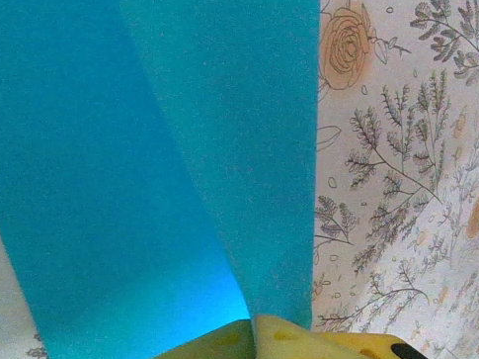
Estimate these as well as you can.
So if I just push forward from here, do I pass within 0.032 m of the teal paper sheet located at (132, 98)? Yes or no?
No
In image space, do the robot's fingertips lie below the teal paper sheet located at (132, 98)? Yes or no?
Yes
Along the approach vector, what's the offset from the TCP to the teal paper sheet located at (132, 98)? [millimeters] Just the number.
18
